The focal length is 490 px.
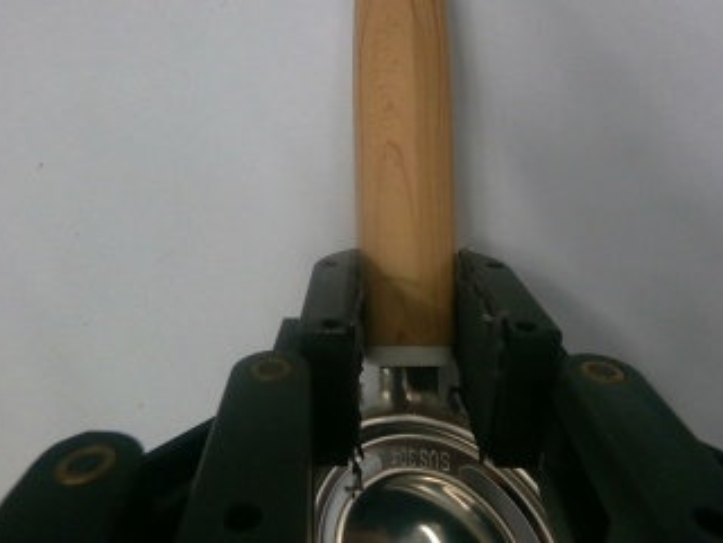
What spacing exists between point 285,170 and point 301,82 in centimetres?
2.3

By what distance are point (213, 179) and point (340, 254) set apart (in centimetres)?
5.2

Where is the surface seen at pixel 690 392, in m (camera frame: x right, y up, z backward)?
(0.072, -0.026, -0.106)

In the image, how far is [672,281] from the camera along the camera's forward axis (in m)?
0.108

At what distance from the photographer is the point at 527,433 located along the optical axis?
0.247 ft

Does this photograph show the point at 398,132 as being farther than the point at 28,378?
No

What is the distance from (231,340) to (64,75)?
0.093 meters

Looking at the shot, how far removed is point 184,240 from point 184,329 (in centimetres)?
2.3

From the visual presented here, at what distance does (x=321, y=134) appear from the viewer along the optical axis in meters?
0.125

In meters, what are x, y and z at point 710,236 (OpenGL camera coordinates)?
(0.077, 0.008, -0.108)

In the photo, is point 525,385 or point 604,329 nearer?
point 525,385

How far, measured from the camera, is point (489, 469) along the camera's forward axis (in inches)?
3.35

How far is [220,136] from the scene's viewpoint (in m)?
0.130

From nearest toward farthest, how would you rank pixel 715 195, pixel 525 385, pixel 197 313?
pixel 525 385
pixel 715 195
pixel 197 313

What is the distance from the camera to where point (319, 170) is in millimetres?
125

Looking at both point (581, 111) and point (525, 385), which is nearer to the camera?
point (525, 385)

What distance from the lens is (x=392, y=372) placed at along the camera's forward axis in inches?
3.64

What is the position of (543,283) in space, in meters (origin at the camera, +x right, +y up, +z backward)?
(0.042, -0.003, -0.114)

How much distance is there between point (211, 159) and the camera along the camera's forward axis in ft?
0.428

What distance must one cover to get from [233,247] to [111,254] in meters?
0.036

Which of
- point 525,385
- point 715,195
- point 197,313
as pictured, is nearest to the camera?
point 525,385

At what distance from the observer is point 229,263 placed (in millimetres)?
128

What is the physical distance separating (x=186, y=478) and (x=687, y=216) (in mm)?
113
